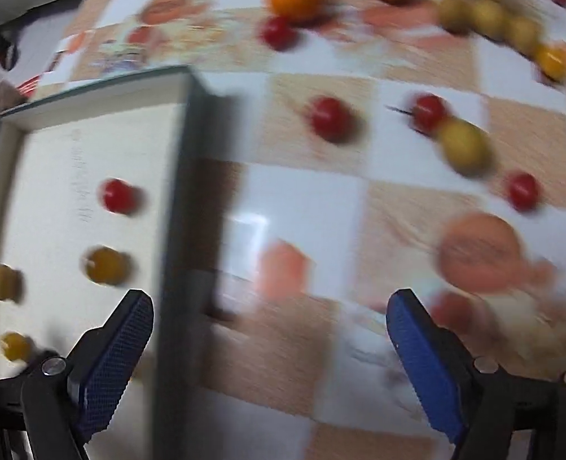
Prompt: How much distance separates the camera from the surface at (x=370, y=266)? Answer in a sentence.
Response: I'd say 6.5 inches.

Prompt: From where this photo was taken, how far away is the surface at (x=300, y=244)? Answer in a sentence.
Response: Its depth is about 6.9 inches.

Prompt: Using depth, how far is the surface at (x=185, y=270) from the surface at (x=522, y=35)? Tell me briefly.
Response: Estimated: 9.7 inches.

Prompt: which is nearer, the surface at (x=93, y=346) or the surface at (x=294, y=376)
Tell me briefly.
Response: The surface at (x=93, y=346), by the look of it.

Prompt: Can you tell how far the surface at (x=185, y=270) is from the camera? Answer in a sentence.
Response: That's 7.0 inches.

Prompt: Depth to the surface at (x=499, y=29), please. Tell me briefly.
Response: Around 6.2 inches.

